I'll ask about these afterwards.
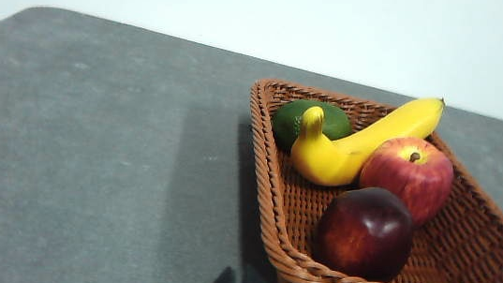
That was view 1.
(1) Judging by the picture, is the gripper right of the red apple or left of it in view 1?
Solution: left
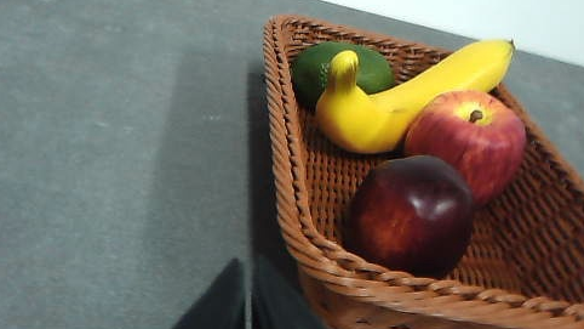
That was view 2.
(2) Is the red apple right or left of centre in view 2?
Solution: right
